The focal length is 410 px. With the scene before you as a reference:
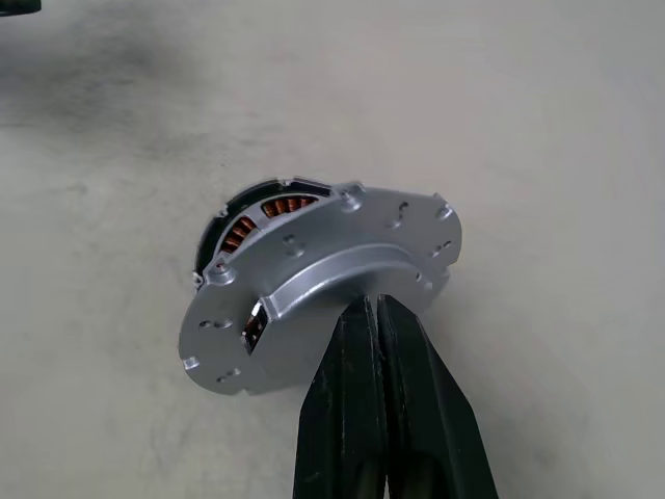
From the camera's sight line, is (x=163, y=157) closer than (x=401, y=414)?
No

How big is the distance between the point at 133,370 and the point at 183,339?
0.105 meters

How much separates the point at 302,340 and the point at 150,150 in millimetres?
182

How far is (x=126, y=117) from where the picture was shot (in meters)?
0.247

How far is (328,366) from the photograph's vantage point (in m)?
0.074

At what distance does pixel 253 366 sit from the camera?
4.46 inches

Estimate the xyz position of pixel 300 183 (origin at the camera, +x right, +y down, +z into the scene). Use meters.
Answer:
(-0.010, -0.022, 0.138)

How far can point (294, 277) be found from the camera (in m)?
0.098

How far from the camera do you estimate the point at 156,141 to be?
0.790 feet

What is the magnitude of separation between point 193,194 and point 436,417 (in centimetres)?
19.8

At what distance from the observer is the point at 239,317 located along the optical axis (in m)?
0.101

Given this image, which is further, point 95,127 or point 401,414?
point 95,127

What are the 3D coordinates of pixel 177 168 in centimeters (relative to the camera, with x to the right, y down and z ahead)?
(-8.9, -4.6, 23.4)

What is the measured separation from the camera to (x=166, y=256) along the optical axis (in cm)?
20.9

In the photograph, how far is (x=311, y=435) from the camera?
6.2 cm

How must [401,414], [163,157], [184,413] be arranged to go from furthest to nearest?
1. [163,157]
2. [184,413]
3. [401,414]

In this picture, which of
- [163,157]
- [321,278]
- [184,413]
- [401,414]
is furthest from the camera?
[163,157]

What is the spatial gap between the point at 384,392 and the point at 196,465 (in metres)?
0.135

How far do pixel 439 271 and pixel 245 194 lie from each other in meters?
0.069

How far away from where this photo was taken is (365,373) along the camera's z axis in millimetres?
69

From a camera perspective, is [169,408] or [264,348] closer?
[264,348]

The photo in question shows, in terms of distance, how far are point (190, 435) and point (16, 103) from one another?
221 millimetres

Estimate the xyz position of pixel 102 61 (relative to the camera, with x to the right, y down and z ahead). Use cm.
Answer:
(-15.1, -12.3, 26.5)
